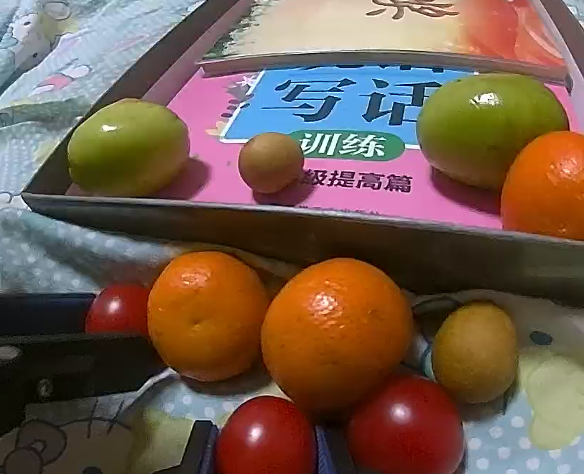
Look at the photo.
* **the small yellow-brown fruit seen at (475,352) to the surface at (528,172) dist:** 5 centimeters.
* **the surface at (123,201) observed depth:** 13 centimeters.
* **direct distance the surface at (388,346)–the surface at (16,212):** 15 centimeters.
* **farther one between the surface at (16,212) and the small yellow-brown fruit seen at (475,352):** The surface at (16,212).
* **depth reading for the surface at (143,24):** 33 centimeters.
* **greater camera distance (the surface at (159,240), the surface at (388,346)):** The surface at (159,240).
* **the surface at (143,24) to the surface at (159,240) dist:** 28 centimeters.
